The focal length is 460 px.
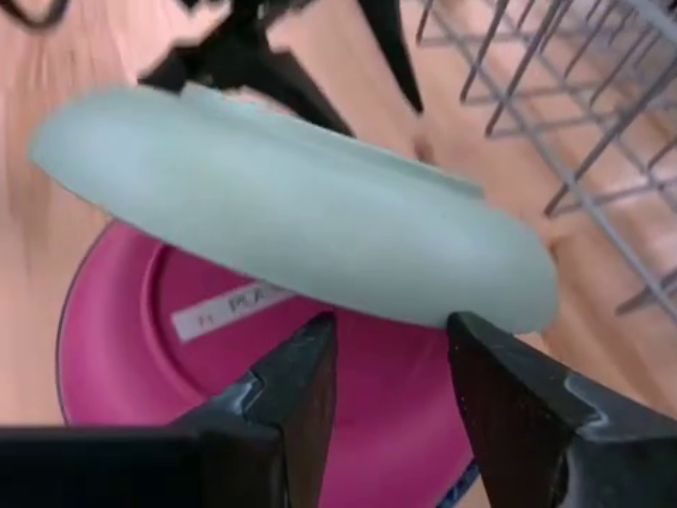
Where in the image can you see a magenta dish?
(230,353)

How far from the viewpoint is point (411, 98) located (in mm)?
223

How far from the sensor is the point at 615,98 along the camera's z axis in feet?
1.354

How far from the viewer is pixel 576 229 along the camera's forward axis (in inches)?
12.35

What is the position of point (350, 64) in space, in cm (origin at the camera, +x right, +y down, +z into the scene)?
(1.0, -15.8, 37.7)

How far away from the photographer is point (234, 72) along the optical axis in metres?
0.222

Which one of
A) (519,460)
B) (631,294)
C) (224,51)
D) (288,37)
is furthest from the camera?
(288,37)

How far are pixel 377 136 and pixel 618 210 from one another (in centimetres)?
18.9

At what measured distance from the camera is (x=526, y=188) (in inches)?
12.93

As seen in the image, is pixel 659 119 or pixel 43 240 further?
pixel 659 119

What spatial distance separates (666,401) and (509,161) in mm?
188

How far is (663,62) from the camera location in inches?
18.03

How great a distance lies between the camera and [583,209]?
12.79 inches

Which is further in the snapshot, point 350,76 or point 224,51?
point 350,76

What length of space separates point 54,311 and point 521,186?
0.990 ft

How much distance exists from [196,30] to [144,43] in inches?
1.70

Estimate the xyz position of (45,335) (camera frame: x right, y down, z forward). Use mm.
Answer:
(-140, 39, 225)

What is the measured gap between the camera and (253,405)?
0.203 ft
